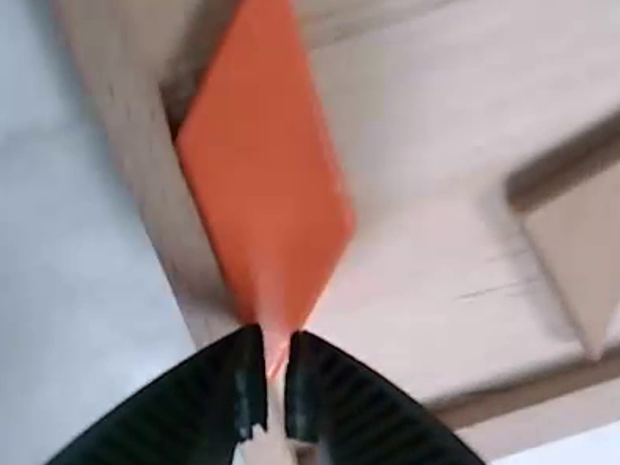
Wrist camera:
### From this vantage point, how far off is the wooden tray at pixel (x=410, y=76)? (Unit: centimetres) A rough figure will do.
13

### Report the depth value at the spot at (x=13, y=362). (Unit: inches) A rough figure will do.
6

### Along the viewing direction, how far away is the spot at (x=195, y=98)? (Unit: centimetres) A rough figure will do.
12

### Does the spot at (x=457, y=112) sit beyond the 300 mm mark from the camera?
nope

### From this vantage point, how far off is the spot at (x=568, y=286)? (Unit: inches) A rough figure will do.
5

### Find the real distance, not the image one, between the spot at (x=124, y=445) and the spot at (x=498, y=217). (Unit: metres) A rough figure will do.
0.08

